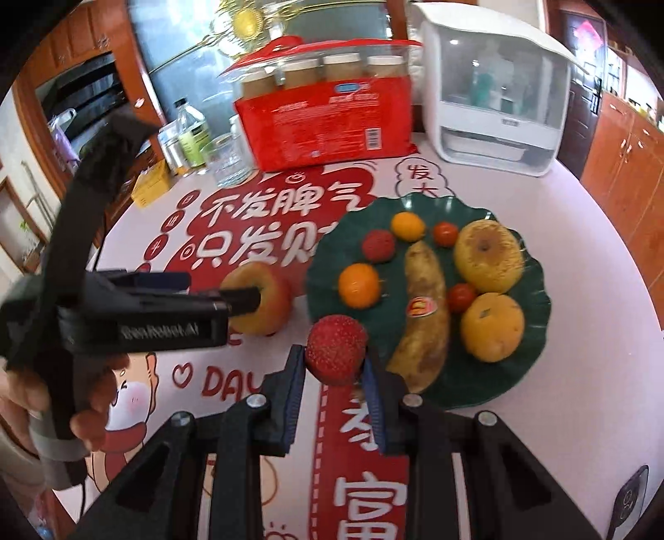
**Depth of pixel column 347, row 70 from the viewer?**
0.278 meters

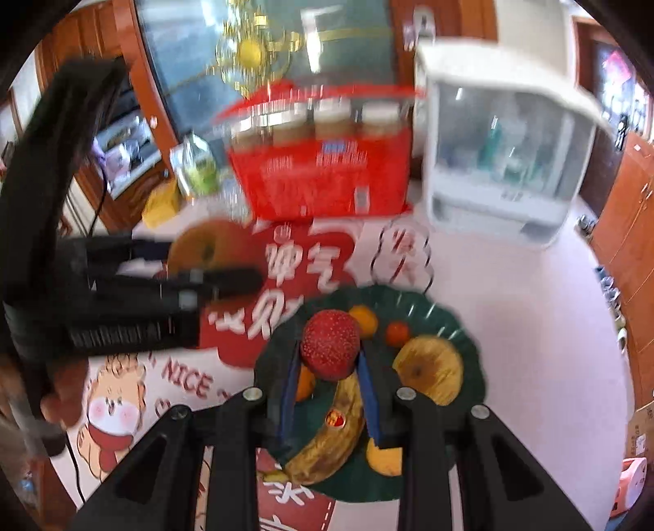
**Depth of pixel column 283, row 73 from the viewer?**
0.380 meters

